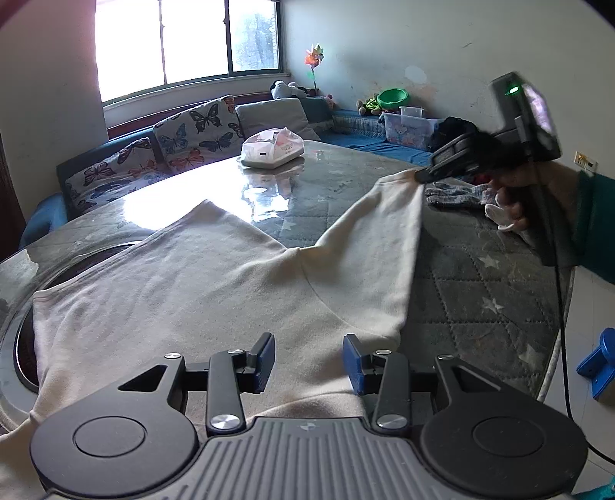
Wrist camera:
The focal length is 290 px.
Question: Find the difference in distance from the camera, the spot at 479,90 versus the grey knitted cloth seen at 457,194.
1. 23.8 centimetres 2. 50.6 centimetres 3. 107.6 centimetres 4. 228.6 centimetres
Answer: 3

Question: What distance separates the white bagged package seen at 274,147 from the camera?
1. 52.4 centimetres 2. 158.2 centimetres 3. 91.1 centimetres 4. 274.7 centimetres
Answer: 1

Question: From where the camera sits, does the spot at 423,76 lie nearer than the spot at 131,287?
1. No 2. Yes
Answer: 1

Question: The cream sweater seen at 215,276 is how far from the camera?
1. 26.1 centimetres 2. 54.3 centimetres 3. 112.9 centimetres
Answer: 1

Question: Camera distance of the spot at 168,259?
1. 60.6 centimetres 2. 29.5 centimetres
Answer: 2

